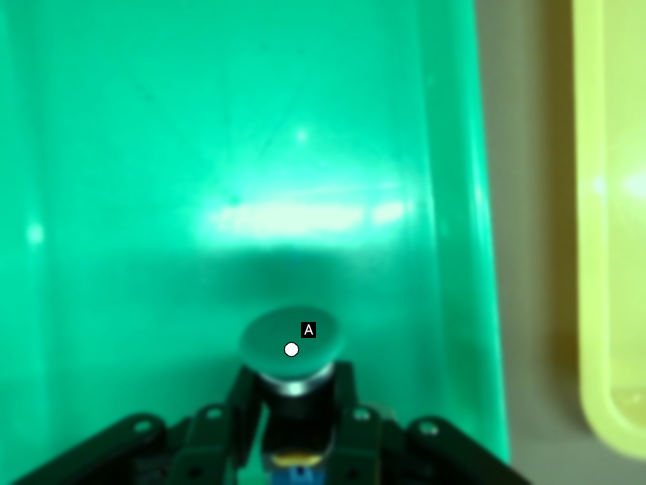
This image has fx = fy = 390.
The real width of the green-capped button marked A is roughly 3.7 cm.
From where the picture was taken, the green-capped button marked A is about 13.6 cm away.
